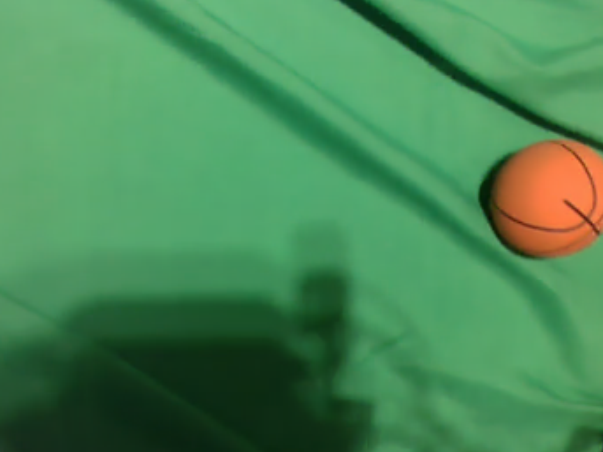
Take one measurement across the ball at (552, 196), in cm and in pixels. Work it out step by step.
Real span ≈ 5.6 cm
Edge pixels: (552, 141), (552, 255)
Span in pixels = 255 − 141 = 114 px
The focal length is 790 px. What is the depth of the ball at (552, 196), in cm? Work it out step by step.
Depth = focal length × real span / span in pixels = 790 × 5.6 / 114 = 38.8 cm
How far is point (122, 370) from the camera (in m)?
0.399
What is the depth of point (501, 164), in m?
0.427
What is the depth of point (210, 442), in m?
0.415
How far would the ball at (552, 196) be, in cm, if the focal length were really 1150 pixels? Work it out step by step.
Depth = focal length × real span / span in pixels = 1150 × 5.6 / 114 = 56.5 cm
